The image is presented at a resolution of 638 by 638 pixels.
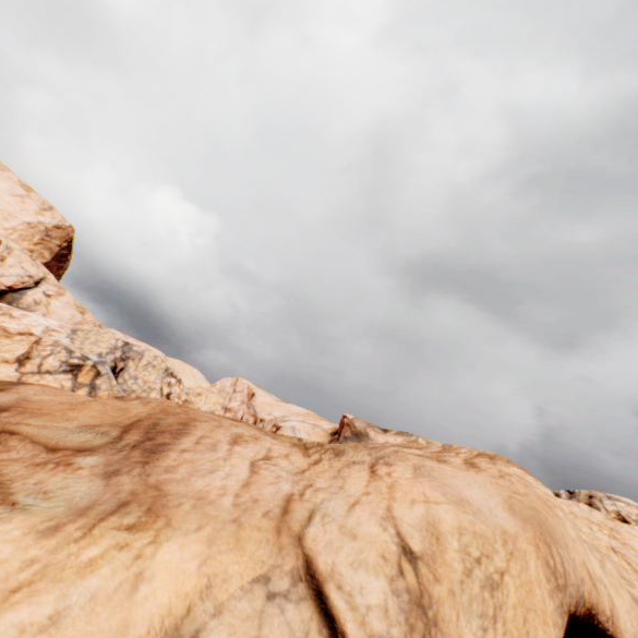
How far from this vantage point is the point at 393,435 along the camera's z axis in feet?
121

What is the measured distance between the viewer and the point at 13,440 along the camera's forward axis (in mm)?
4665

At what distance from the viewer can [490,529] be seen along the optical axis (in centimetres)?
537

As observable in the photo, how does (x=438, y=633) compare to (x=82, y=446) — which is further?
(x=82, y=446)

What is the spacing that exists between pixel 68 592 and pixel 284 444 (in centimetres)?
595

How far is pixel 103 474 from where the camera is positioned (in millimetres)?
4082

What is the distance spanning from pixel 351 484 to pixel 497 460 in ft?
13.4

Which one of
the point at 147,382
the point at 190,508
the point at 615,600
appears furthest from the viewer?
the point at 147,382

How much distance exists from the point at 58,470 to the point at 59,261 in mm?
69775

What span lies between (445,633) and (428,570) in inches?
24.2

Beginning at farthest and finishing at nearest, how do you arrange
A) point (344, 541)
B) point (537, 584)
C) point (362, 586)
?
1. point (537, 584)
2. point (344, 541)
3. point (362, 586)

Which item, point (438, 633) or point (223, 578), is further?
point (438, 633)

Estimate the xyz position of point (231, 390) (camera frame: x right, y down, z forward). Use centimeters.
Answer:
(-1336, 1116, 5231)

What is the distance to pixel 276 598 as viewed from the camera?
348 cm

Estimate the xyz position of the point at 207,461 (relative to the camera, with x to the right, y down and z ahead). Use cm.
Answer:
(-172, 222, 525)

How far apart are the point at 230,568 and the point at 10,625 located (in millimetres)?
1795

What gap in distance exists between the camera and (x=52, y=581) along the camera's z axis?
2.37 m

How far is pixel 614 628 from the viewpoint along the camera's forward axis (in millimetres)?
6096

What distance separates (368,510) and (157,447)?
3400 millimetres

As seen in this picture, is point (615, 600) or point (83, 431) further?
point (615, 600)

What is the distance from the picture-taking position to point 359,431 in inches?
1446

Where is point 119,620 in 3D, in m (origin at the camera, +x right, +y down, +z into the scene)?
(-1.50, 2.27, 2.51)

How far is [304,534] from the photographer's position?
14.7 ft
